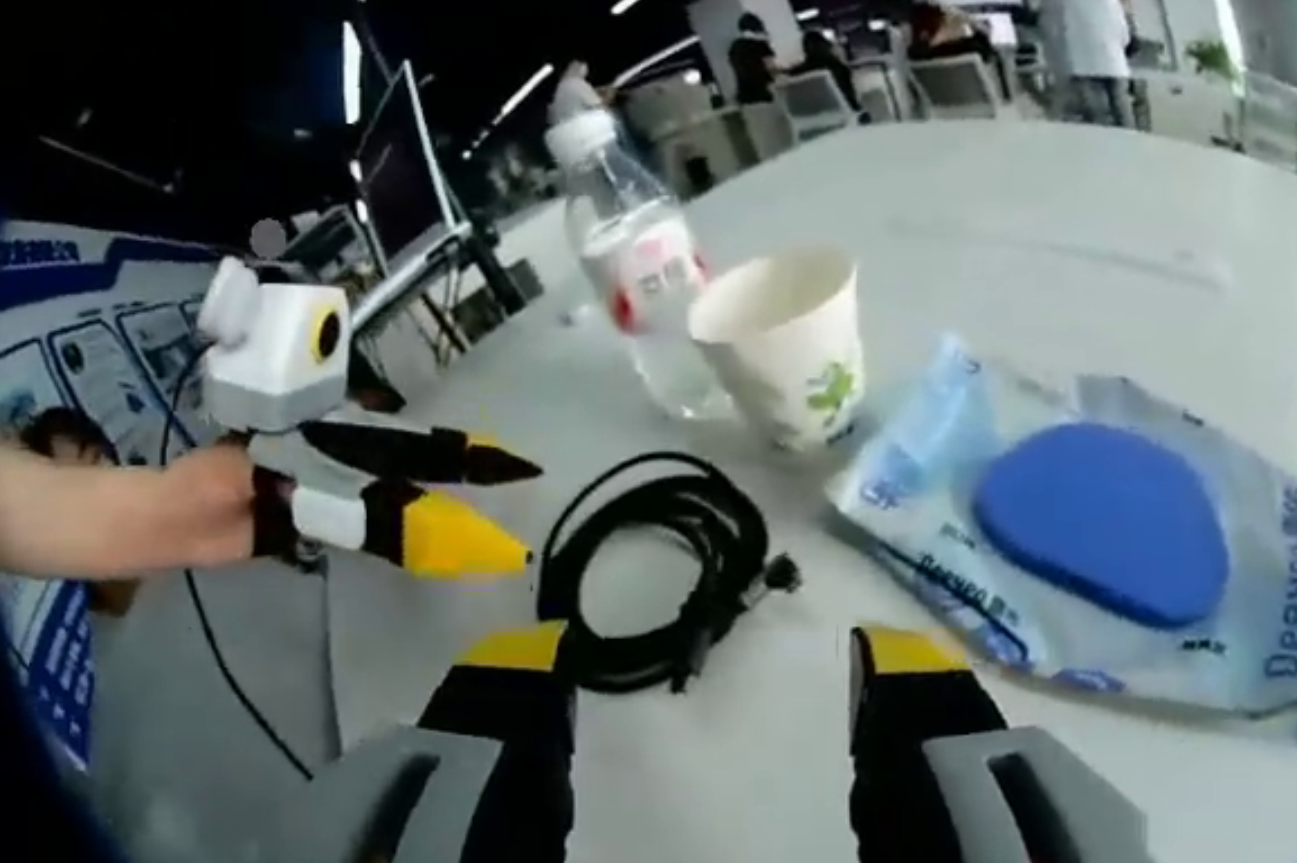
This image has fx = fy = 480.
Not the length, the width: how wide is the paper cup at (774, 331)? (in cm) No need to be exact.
6 cm or so.
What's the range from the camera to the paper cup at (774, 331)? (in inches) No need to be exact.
Its depth is about 6 in.
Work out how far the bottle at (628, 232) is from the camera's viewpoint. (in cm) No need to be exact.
Depth: 20 cm.
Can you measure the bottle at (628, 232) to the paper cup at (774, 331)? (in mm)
Close to 93 mm.
